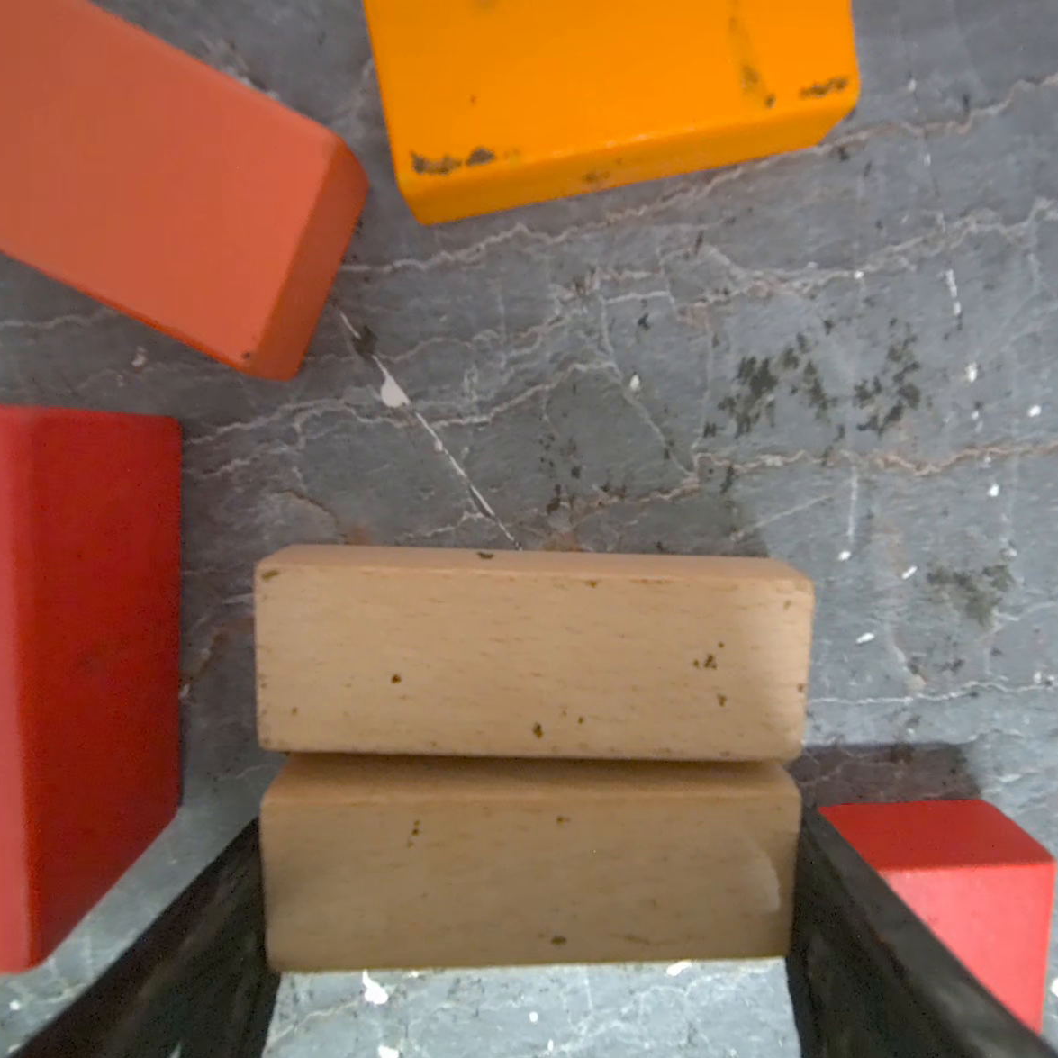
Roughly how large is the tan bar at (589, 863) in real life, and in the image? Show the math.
True span ~ 7.0 cm
Endpoints: (265, 863), (795, 863)
Span in the image = 795 - 265 = 530 px
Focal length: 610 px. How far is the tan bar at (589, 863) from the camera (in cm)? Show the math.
Depth = focal length * true span / span in the image = 610 * 7.0 / 530 = 8.1 cm
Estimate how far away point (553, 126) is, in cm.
7.3
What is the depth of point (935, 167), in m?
0.089
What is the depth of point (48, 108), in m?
0.071
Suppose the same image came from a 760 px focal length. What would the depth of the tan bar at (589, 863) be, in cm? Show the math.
Depth = focal length * true span / span in the image = 760 * 7.0 / 530 = 10.0 cm
